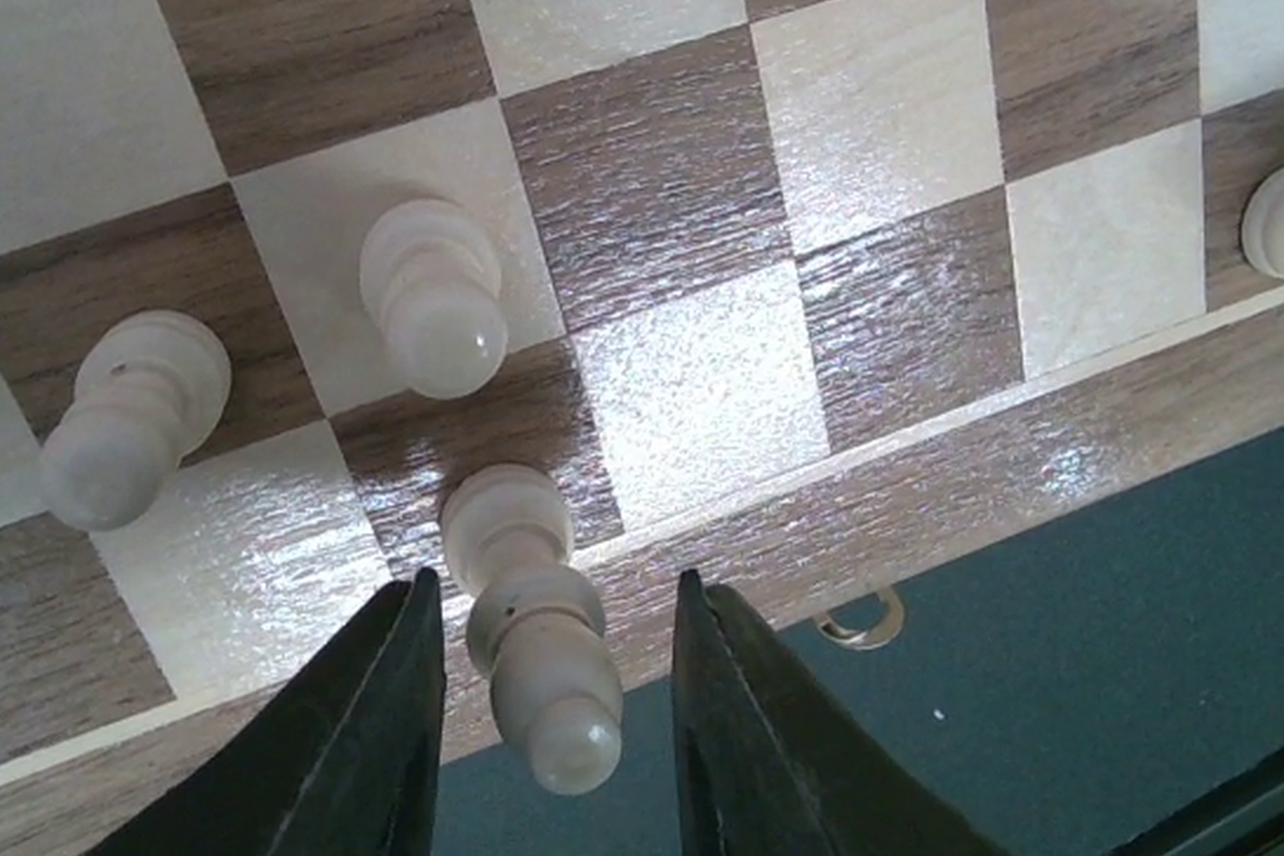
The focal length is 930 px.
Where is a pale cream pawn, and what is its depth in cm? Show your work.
Location: (539, 647)
Edge pixels: (468, 647), (603, 614)
Span in pixels = √((603 - 468)² + (647 - 614)²) = 139 px
True span ≈ 1.4 cm
Distance from the camera = focal length · true span / span in pixels = 930 · 1.4 / 139 = 9.4 cm
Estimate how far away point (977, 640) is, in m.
0.176
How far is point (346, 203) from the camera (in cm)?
10.2
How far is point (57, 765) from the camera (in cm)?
11.5
